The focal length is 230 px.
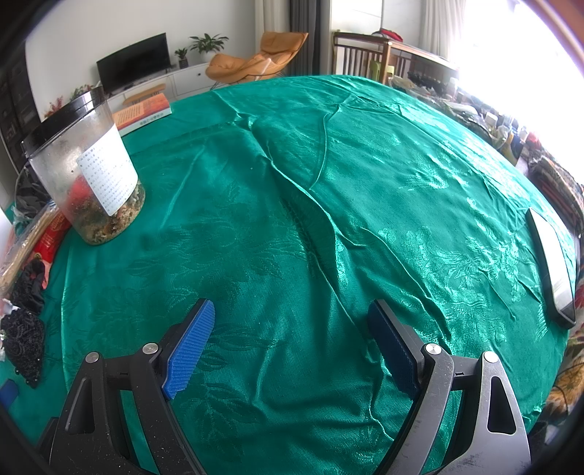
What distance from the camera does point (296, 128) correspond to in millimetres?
258

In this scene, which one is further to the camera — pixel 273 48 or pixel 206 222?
pixel 273 48

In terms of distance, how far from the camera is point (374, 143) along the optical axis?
0.790ft

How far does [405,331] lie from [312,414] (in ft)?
0.195

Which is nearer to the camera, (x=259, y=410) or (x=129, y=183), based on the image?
(x=259, y=410)

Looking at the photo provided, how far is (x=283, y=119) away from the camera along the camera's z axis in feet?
0.907

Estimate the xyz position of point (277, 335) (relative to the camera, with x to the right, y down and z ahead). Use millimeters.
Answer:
(-6, 49, 113)

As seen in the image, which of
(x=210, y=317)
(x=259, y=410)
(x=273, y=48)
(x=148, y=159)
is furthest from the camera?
(x=273, y=48)

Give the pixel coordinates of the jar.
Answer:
[88, 172]

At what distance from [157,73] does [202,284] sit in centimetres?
296.1

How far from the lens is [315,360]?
104 mm

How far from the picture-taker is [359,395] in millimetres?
90

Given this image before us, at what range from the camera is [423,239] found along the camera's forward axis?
15.1 cm

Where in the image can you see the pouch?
(22, 340)

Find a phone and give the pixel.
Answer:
[551,267]

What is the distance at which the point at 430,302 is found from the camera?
11.8cm

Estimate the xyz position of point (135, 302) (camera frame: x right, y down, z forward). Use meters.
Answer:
(-0.102, 0.040, 0.121)

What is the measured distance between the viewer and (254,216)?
0.542 feet

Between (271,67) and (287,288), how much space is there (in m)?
1.943

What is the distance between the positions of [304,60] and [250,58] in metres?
0.873
